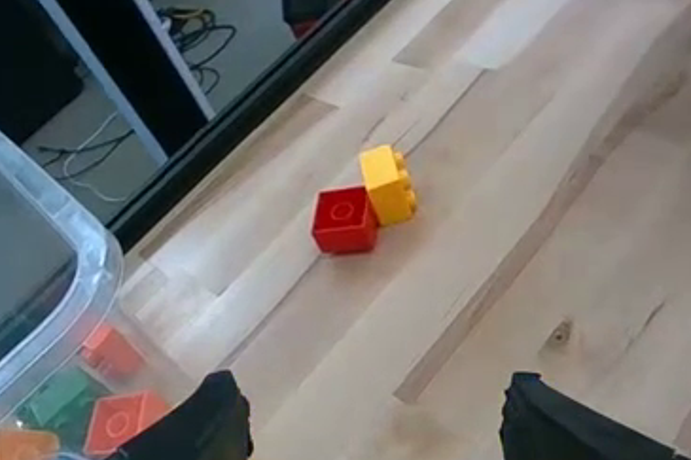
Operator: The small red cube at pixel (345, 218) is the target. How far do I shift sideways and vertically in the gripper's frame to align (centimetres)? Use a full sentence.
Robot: The sideways and vertical offset from the gripper's axis to the small red cube at pixel (345, 218) is 0.2 cm right and 2.3 cm down.
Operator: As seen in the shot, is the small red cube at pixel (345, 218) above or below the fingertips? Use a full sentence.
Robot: In the shot, the small red cube at pixel (345, 218) is above the fingertips.
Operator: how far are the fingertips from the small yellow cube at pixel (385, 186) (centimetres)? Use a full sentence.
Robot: The distance separating the small yellow cube at pixel (385, 186) from the fingertips is 24.1 cm.
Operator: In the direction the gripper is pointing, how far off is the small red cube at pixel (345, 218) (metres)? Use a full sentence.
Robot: Along the tool axis, the small red cube at pixel (345, 218) sits beyond the tool tip by 0.243 m.
